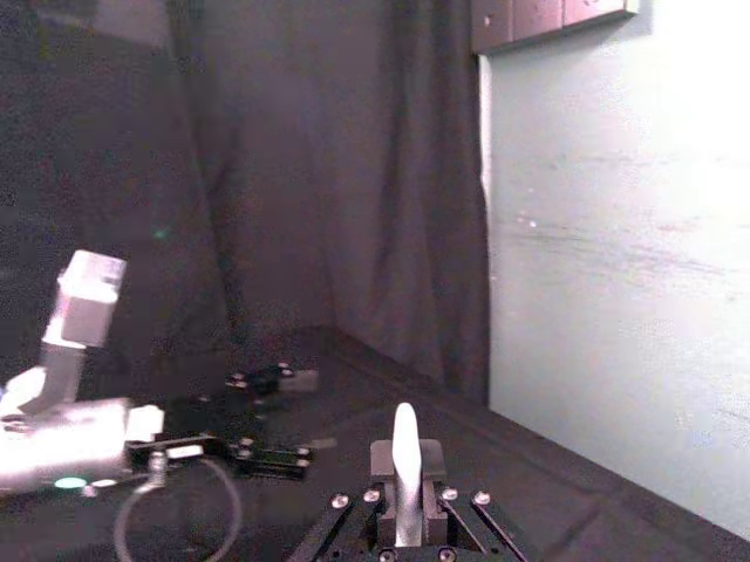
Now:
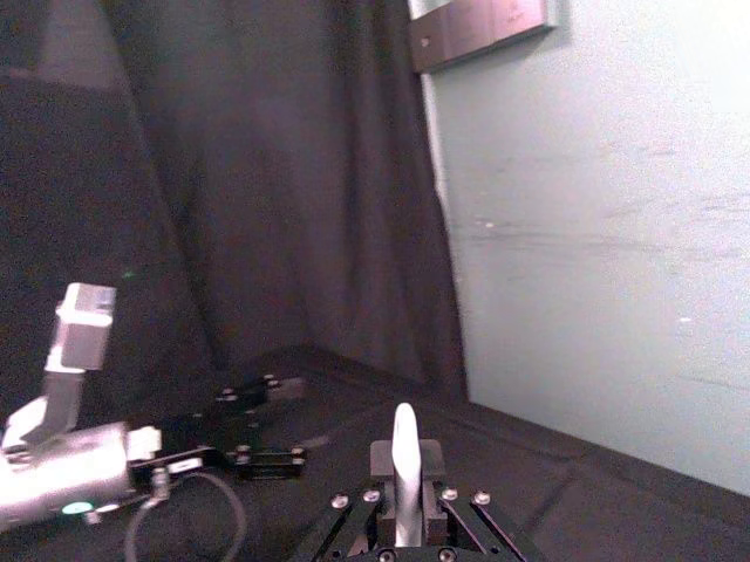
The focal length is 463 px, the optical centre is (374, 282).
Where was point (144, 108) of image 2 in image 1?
[187, 68]
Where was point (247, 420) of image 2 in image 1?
[255, 411]
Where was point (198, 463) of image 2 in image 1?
[199, 450]
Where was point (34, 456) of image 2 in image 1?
[30, 426]
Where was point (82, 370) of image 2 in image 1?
[83, 346]
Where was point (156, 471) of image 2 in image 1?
[154, 454]
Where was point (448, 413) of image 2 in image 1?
[467, 421]
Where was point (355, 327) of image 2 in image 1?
[380, 314]
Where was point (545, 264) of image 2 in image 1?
[588, 272]
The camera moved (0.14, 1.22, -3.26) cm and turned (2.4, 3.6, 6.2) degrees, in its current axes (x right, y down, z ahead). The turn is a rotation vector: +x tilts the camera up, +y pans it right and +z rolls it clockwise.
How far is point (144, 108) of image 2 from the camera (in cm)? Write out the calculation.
Match in image 1: (187, 68)
Lens distortion: small
Corrected for the turn = (187, 68) rotated by (-2.4, -3.6, -6.2) degrees = (134, 108)
Shift in x = 134 − 144 = -10 px
Pixels from centre = 134 − 374 = -240 px
Depth = (focal length × move right − pixels from centre × move ahead) ÷ shift = (463 × 0.14 − (-240) × (-3.26)) ÷ (-10) = (64.82 − 782.4) ÷ (-10) = -717.58 ÷ (-10) = 71.8 cm
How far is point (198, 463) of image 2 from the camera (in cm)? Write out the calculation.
Match in image 1: (199, 450)
Lens distortion: small
Corrected for the turn = (199, 450) rotated by (-2.4, -3.6, -6.2) degrees = (183, 497)
Shift in y = 497 − 463 = 34 px
Pixels from centre = 497 − 282 = 215 px
Depth = (focal length × move down − pixels from centre × move ahead) ÷ shift = (463 × 1.22 − 215 × (-3.26)) ÷ 34 = (564.86 − (-700.9)) ÷ 34 = 1265.76 ÷ 34 = 37.2 cm
